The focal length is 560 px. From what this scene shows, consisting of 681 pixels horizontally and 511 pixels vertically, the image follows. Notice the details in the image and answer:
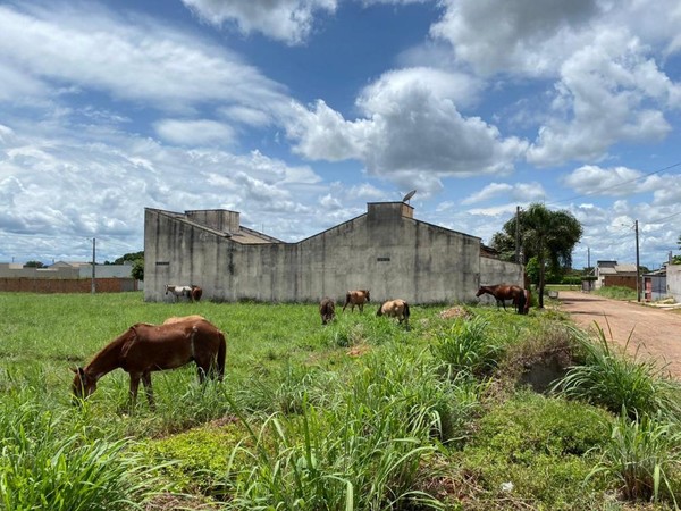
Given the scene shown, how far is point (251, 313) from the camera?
2394cm

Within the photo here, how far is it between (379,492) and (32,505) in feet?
7.21

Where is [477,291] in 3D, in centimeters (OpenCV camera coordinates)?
(721, 188, 2955)

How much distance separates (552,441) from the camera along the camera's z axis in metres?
5.46

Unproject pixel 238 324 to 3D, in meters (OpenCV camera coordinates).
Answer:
(-3.57, 2.41, 19.70)

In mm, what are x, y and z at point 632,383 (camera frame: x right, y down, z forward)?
(3361, 1469, 6449)

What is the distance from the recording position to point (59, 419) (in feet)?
16.3

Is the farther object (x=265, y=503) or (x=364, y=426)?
(x=364, y=426)

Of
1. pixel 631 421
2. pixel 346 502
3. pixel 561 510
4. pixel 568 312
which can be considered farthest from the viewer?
pixel 568 312

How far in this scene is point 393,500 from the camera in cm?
427

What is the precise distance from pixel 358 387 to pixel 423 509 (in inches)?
58.7

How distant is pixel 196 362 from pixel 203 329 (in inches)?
20.6

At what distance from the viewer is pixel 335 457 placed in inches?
164

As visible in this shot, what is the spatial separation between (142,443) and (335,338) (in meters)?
10.0

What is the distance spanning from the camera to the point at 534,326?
10.4 metres

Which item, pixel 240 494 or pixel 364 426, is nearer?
pixel 240 494

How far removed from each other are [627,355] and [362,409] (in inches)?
179

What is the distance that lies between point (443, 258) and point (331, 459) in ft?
88.0

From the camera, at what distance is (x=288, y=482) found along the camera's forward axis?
156 inches

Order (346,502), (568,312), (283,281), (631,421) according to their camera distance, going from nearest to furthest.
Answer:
(346,502) → (631,421) → (568,312) → (283,281)

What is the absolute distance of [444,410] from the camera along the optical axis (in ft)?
18.2

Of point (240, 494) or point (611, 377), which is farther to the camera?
point (611, 377)

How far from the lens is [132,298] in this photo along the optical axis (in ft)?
131
